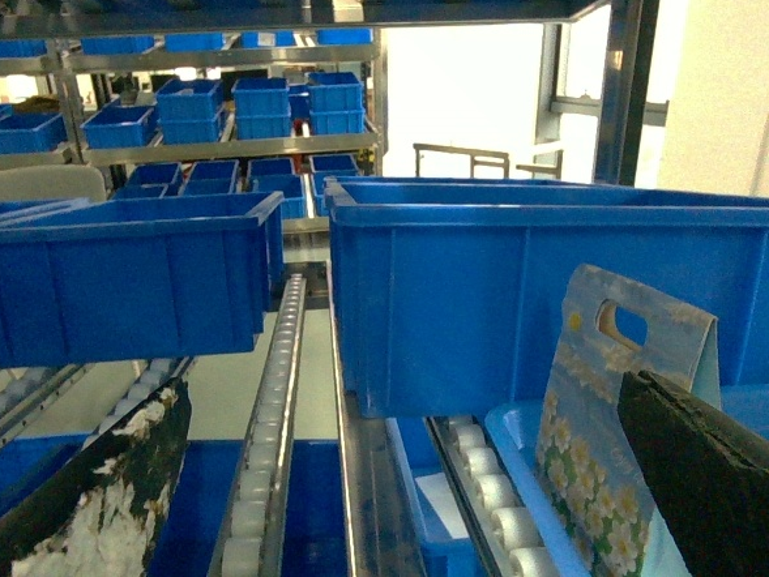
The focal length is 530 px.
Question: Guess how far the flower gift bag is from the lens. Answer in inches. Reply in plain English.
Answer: Maybe 11 in.

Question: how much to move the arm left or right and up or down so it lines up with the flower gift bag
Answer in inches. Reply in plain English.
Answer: Move 5 in right and 7 in down to align with the flower gift bag.

